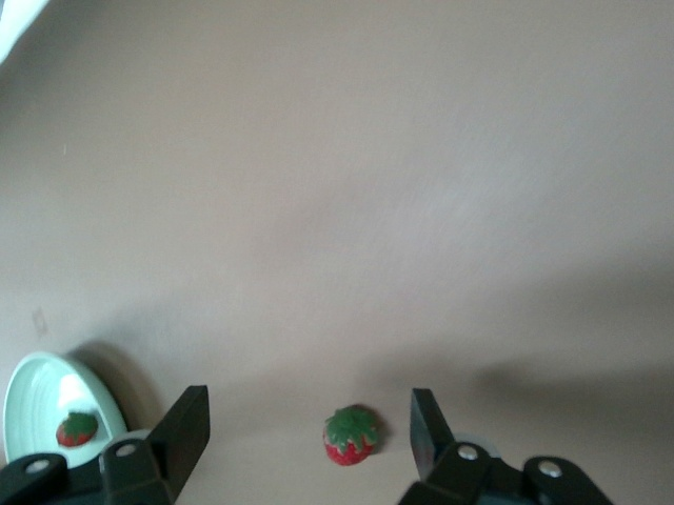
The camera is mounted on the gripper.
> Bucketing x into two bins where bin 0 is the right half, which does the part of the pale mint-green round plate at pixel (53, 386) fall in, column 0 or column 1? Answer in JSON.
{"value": "column 1"}
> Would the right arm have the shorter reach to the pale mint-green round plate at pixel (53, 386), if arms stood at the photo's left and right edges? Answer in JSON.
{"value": "no"}
